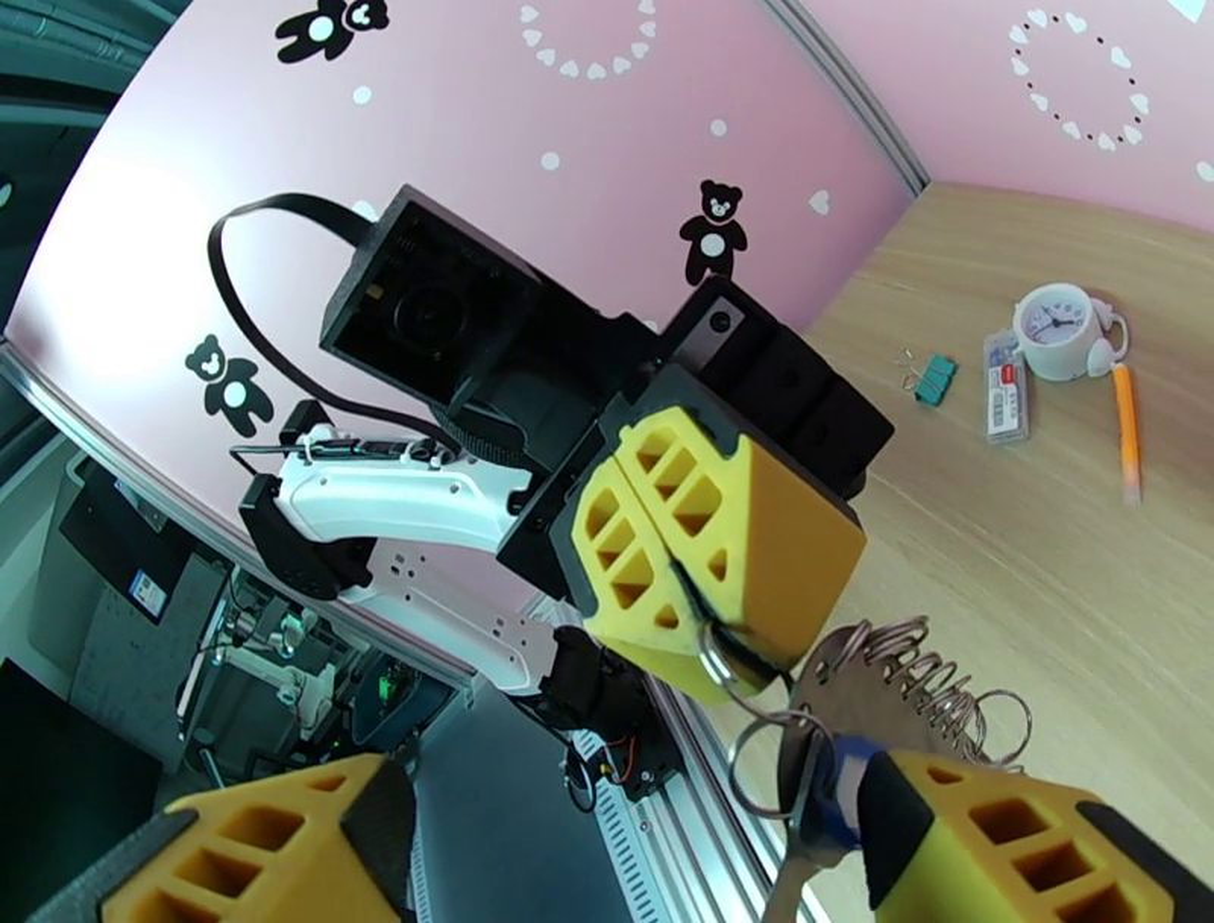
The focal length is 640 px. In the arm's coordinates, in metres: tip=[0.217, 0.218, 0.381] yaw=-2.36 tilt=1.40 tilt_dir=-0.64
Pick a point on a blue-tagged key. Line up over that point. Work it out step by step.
Blue-tagged key: pixel (820, 799)
Where the gripper would land: (1030, 887)
Error right in the picture ≈ 0.020 m (as if seen from straight overhead; perspective puts the point's pixel left of the landing spot)
Error up in the picture ≈ -0.001 m
Picture right, in the arm's axes = (cos(yaw), sin(yaw)) = (cos(-2.36), sin(-2.36)) = (-0.710, -0.704)
Picture up, in the arm's axes = (-sin(yaw), cos(yaw)) = (0.704, -0.710)
Move = error right * picture right + error up * picture up = 0.020 * (-0.710, -0.704) + (-0.001) * (0.704, -0.710) = (-0.015, -0.013) m
New position = tip + move = (0.217, 0.218) + (-0.015, -0.013) = (0.202, 0.205) m
Distance to move = sqrt((-0.015)^2 + (-0.013)^2) = 0.01985 m
Already lined up (within 0.02 m)? 0.01985 < 0.02, so yes
